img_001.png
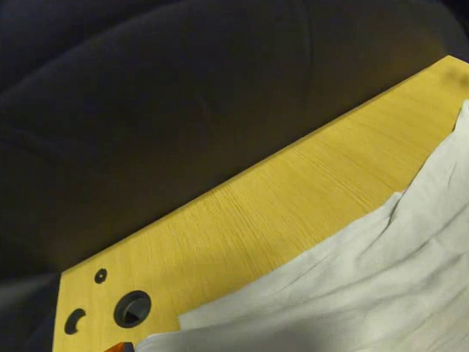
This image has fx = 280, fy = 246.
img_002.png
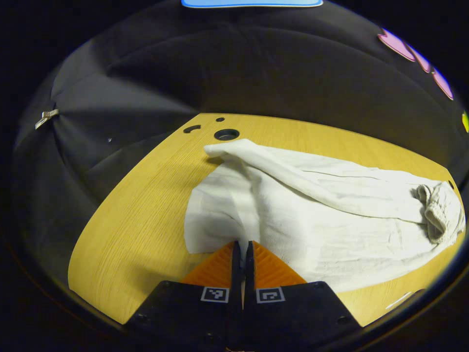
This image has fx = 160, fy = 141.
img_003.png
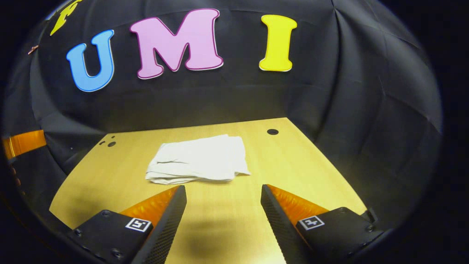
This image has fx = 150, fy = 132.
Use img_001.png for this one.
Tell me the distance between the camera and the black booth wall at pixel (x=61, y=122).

about 200 millimeters

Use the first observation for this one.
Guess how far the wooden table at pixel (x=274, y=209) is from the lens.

about 332 millimeters

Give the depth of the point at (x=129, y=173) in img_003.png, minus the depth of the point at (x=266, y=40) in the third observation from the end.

176 millimeters

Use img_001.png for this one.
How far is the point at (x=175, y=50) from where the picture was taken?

about 213 millimeters

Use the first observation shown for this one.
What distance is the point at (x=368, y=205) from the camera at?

about 286 millimeters

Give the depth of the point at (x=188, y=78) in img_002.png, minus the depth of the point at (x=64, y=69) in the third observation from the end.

146 millimeters

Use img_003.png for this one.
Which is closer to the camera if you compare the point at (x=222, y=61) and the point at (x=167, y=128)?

the point at (x=222, y=61)

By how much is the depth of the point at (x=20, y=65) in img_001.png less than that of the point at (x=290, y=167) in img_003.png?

320 millimeters

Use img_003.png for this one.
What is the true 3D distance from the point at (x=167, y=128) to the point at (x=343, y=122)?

about 927 millimeters

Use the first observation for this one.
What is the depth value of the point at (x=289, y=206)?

about 328 millimeters

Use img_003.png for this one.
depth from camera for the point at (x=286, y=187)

about 394 millimeters

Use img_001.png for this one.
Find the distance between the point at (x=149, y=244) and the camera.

about 350 millimeters

